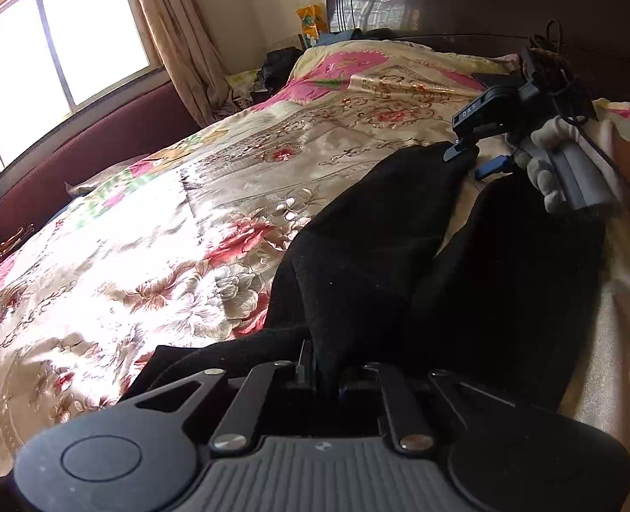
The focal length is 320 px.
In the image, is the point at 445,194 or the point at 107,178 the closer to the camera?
the point at 445,194

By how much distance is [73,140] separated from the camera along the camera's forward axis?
1.45 m

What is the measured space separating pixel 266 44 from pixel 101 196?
176.2cm

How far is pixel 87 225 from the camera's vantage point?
0.64 m

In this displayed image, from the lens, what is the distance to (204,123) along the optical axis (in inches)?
72.86

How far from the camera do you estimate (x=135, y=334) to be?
0.944 ft

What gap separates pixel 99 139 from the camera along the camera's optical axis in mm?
1535

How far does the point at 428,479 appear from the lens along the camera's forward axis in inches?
1.77

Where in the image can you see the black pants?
(362, 251)

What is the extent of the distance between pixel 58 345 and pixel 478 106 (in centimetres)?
54.4

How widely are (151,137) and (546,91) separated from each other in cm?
204.3

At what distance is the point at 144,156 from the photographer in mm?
1661

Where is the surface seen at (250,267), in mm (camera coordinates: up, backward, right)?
(-11, -327, -67)

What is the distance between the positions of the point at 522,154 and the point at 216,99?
2.06 m

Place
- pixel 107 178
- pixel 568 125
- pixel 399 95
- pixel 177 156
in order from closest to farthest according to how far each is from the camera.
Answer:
pixel 568 125
pixel 399 95
pixel 177 156
pixel 107 178

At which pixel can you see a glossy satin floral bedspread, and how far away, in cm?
(158,233), 45.4 cm

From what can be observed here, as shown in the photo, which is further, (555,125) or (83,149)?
(83,149)

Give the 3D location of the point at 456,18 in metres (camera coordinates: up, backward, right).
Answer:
(0.821, -0.776, 0.471)

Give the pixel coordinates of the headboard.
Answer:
(490, 16)

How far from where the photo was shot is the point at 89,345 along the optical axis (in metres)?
0.28
